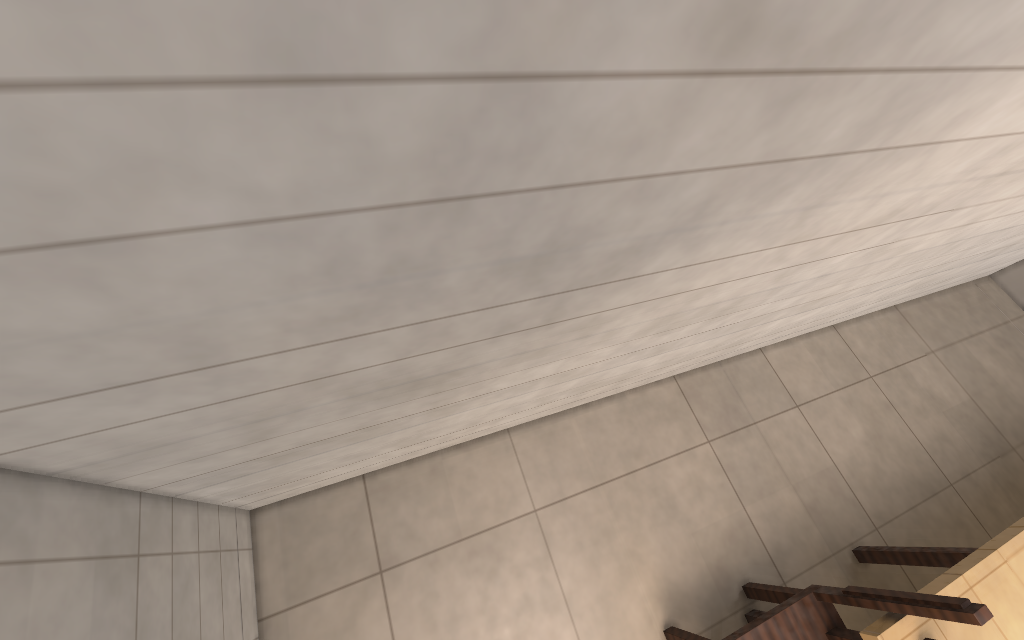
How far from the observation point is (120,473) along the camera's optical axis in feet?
2.872

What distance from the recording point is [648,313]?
1.149m

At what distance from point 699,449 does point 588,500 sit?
0.709 metres

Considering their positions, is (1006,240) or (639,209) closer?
(639,209)

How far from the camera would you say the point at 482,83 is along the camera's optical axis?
368 millimetres

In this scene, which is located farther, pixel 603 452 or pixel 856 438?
pixel 856 438

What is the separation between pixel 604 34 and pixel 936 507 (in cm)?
330.8

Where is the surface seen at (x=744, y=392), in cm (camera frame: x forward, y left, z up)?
(241.3, -139.1, -43.4)

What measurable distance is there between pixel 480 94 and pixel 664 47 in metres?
0.192

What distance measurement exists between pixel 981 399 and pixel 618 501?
2.827 metres

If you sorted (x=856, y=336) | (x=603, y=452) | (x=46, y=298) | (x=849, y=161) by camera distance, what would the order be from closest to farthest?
(x=46, y=298), (x=849, y=161), (x=603, y=452), (x=856, y=336)

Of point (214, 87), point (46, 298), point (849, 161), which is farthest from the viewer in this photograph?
point (849, 161)

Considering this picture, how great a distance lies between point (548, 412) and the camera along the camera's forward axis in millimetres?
2037

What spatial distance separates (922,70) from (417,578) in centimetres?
204.6

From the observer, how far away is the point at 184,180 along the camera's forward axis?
1.161 ft

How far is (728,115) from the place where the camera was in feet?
1.710

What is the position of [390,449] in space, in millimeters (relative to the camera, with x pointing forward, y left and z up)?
(1561, 470, -501)

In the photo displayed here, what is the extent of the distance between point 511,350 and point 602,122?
0.656 m

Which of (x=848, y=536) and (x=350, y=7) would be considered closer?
(x=350, y=7)

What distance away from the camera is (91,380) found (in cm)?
55.7

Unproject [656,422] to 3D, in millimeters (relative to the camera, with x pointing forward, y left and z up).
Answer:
(2210, -792, -562)

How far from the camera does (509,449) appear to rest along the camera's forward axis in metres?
1.988

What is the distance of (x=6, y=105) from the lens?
26.8 cm
